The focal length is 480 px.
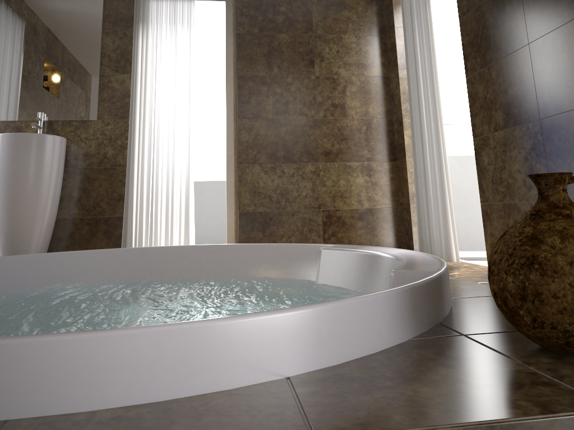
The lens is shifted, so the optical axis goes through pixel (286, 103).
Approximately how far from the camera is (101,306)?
1457 millimetres

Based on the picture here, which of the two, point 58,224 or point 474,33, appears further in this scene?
point 58,224

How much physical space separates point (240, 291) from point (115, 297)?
0.42 metres

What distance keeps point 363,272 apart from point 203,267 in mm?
829

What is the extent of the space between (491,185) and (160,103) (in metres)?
2.39

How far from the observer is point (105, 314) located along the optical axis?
1381mm

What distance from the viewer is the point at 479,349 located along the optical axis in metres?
0.76

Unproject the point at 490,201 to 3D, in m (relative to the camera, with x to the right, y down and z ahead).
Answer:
(1.08, 0.52, 2.56)

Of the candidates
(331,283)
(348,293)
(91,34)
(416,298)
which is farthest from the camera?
(91,34)

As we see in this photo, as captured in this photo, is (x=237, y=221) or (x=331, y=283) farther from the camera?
(x=237, y=221)

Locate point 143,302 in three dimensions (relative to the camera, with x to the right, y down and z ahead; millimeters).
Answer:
(-449, 625, 1519)

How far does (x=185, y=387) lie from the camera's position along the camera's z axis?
1.99 ft

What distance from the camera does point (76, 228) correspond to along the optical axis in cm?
345

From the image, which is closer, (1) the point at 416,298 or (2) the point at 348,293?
(1) the point at 416,298

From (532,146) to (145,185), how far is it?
2.59 m

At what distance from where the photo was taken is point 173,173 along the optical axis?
141 inches

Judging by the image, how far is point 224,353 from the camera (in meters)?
0.63

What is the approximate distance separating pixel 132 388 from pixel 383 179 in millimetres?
3406

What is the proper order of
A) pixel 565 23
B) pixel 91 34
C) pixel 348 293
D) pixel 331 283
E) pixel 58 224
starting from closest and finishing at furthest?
pixel 348 293 → pixel 331 283 → pixel 565 23 → pixel 58 224 → pixel 91 34

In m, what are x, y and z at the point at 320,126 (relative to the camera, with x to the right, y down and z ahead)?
(0.27, 0.18, 3.87)

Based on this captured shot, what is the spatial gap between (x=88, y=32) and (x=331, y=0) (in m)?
1.98

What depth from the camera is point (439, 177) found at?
3.01 m

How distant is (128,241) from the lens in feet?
11.2
